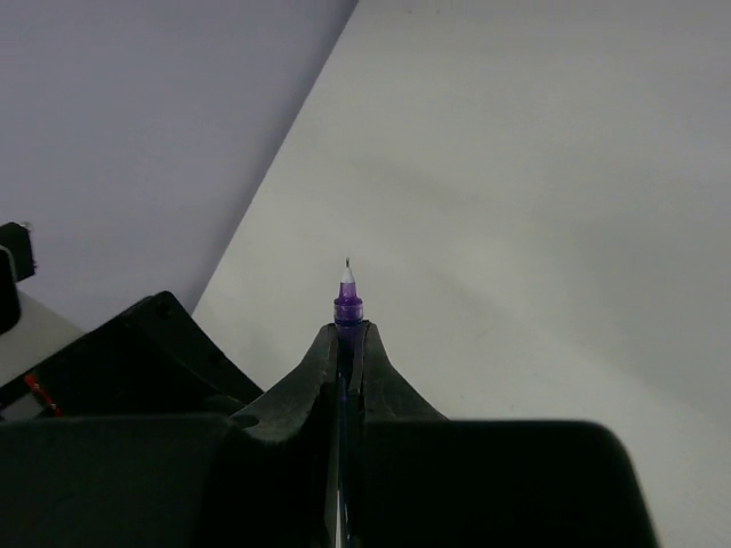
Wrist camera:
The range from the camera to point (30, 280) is 539mm.
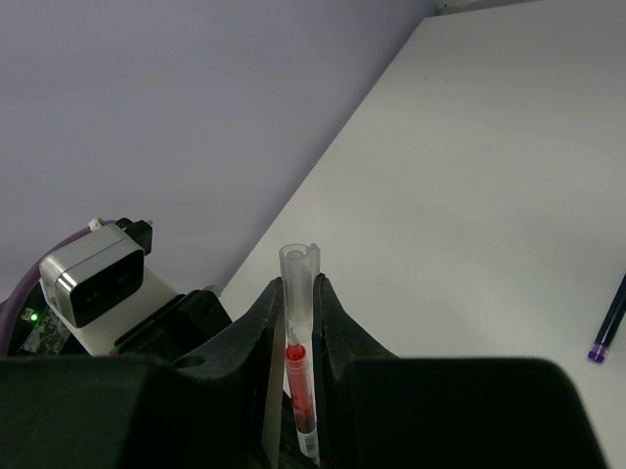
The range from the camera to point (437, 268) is 413mm.
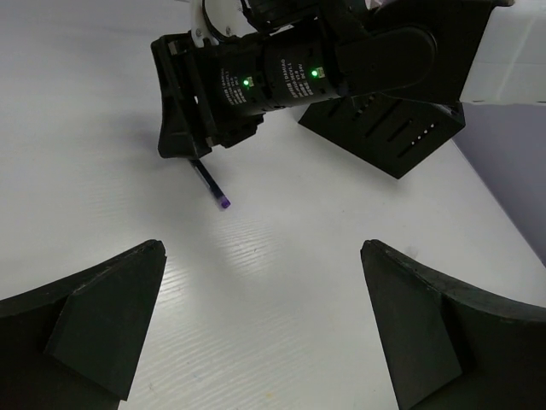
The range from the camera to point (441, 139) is 454mm.
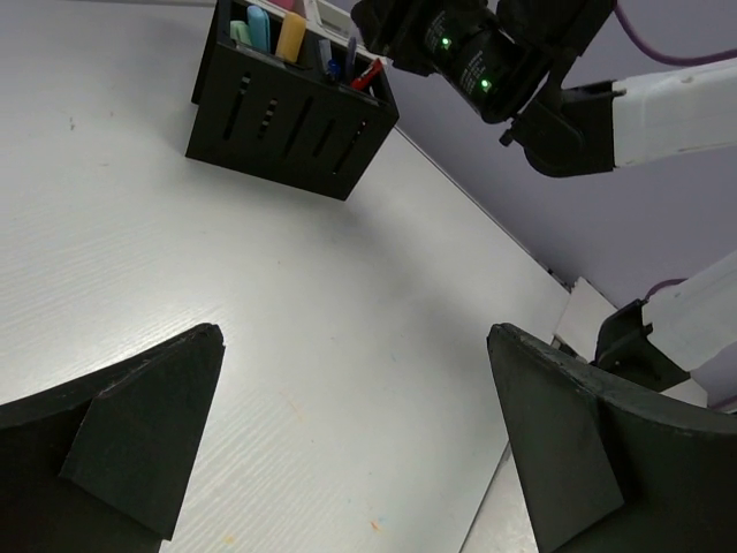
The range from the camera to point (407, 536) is 339mm.
